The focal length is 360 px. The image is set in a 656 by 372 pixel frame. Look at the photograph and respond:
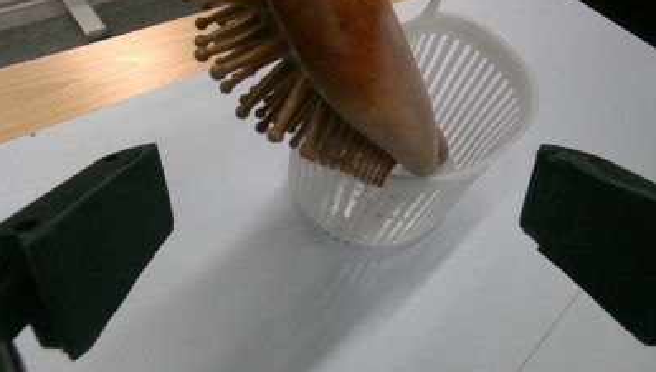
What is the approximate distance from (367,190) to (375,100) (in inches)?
3.79

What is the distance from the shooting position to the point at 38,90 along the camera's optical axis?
280 mm

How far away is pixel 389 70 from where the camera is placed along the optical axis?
7.2 centimetres

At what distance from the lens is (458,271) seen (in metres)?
0.234

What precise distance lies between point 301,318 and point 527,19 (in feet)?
1.389

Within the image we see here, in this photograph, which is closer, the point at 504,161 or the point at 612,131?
the point at 504,161

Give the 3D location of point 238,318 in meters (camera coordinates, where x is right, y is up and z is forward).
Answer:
(-0.049, -0.073, 0.196)

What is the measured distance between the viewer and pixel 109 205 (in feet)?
0.219

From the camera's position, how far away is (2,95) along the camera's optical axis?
10.71 inches

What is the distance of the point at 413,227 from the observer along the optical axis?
0.207 m

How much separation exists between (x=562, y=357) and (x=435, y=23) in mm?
216

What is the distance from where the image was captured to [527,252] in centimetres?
25.1

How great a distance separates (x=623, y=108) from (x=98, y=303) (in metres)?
0.455

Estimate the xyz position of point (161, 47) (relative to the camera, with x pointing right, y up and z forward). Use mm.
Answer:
(-153, 127, 324)

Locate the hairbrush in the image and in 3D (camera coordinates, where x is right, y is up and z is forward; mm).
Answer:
(346, 70), at (3, 20, 62)

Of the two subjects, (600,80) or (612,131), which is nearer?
(612,131)

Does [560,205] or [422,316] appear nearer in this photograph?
[560,205]

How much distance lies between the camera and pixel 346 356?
195 millimetres

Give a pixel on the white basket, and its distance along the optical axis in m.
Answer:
(466, 147), 0.244 m
